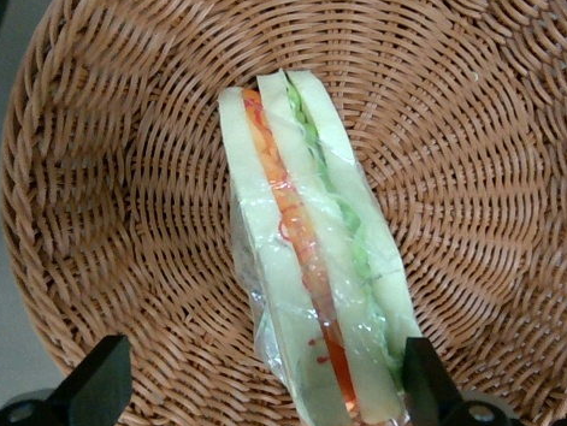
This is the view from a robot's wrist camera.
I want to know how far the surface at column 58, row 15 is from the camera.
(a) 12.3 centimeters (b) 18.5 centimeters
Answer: b
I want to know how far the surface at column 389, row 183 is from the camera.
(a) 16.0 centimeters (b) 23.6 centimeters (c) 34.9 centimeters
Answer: b
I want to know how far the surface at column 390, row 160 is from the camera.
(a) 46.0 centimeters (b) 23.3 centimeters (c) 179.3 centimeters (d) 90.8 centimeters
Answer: b
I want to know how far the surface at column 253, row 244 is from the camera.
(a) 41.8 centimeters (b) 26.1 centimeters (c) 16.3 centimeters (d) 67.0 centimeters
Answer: c
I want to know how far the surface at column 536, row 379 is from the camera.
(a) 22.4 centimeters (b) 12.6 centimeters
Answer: a
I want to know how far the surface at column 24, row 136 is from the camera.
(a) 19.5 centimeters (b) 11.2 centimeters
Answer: a
